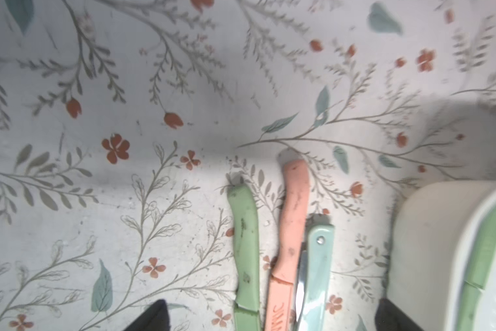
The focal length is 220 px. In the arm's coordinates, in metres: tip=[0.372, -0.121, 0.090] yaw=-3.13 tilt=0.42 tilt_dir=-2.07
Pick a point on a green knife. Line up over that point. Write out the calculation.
Green knife: at (246, 261)
Going straight down, the gripper lands at: (252, 253)
Error right in the picture ≈ -0.005 m
Error up in the picture ≈ -0.006 m
Picture right, in the arm's axes = (cos(yaw), sin(yaw)) = (cos(-3.13), sin(-3.13)) = (-1.000, -0.012)
Picture up, in the arm's axes = (-sin(yaw), cos(yaw)) = (0.012, -1.000)
Move = error right × picture right + error up × picture up = -0.005 × (-1.000, -0.012) + (-0.006) × (0.012, -1.000) = (0.005, 0.006) m
Target = tip + move = (0.372, -0.121) + (0.005, 0.006) = (0.377, -0.115) m
Distance to move = √(0.005² + 0.006²) = 0.008 m
Already lined up (within 0.02 m)? 0.008 < 0.02, so yes
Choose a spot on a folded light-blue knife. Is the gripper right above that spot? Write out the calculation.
Folded light-blue knife: at (314, 285)
Going straight down, the gripper lands at: (252, 253)
Error right in the picture ≈ 0.048 m
Error up in the picture ≈ -0.030 m
Picture right, in the arm's axes = (cos(yaw), sin(yaw)) = (cos(-3.13), sin(-3.13)) = (-1.000, -0.012)
Picture up, in the arm's axes = (-sin(yaw), cos(yaw)) = (0.012, -1.000)
Move = error right × picture right + error up × picture up = 0.048 × (-1.000, -0.012) + (-0.030) × (0.012, -1.000) = (-0.048, 0.029) m
Target = tip + move = (0.372, -0.121) + (-0.048, 0.029) = (0.324, -0.092) m
Distance to move = √((-0.048)² + 0.029²) = 0.056 m
Lined up (within 0.02 m)? 0.056 ≥ 0.02, so no
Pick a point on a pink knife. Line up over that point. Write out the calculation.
Pink knife: at (288, 255)
Going straight down, the gripper lands at: (252, 253)
Error right in the picture ≈ 0.027 m
Error up in the picture ≈ -0.004 m
Picture right, in the arm's axes = (cos(yaw), sin(yaw)) = (cos(-3.13), sin(-3.13)) = (-1.000, -0.012)
Picture up, in the arm's axes = (-sin(yaw), cos(yaw)) = (0.012, -1.000)
Move = error right × picture right + error up × picture up = 0.027 × (-1.000, -0.012) + (-0.004) × (0.012, -1.000) = (-0.027, 0.004) m
Target = tip + move = (0.372, -0.121) + (-0.027, 0.004) = (0.345, -0.117) m
Distance to move = √((-0.027)² + 0.004²) = 0.027 m
Already lined up (within 0.02 m)? 0.027 ≥ 0.02, so no
